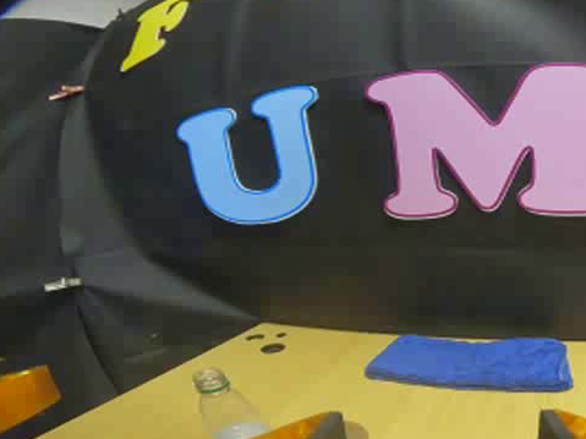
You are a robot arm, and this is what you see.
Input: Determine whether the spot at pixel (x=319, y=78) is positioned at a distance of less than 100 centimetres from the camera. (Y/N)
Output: Y
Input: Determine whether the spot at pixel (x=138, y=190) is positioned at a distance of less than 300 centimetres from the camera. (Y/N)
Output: Y
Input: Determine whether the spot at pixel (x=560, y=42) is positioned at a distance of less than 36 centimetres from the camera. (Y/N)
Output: N
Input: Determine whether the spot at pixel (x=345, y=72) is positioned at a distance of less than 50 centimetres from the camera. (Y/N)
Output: N
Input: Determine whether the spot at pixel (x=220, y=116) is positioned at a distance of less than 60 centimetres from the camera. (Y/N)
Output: N
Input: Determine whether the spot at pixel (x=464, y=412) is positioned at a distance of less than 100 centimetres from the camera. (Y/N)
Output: Y
